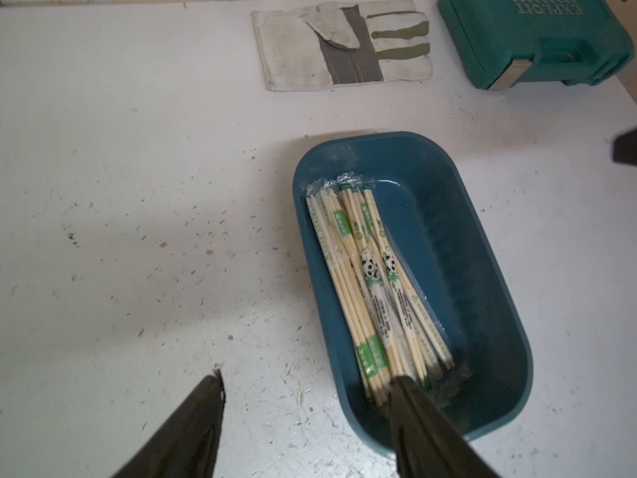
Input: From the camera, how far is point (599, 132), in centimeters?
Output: 41 centimeters
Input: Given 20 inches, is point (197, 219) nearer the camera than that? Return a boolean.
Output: true
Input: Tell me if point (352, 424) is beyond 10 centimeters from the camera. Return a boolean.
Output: true
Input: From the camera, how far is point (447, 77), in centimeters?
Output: 40 centimeters
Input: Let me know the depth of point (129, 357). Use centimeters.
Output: 23 centimeters
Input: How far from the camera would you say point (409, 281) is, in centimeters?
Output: 29 centimeters
